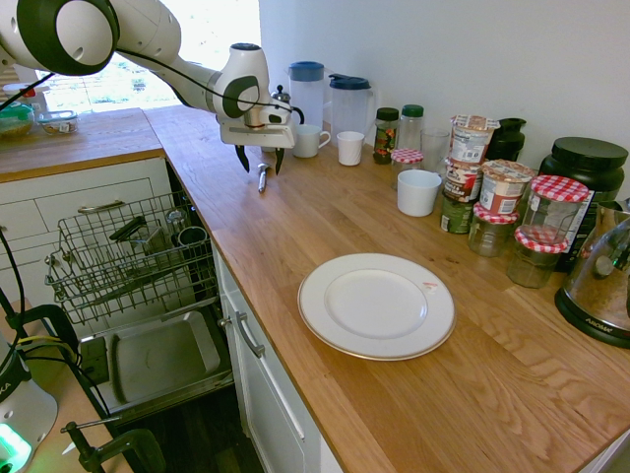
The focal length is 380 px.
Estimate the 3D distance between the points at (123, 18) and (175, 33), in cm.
9.0
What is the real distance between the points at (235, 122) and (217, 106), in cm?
15.4
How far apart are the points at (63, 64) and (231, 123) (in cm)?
53.2
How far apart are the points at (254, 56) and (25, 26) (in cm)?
47.1
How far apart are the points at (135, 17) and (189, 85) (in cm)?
27.4
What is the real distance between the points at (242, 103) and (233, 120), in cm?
15.1
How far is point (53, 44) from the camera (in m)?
0.437
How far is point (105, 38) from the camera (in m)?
0.477
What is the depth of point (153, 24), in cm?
58.4
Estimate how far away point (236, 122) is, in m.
0.973
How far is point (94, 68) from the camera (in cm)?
48.8
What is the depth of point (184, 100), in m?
0.863
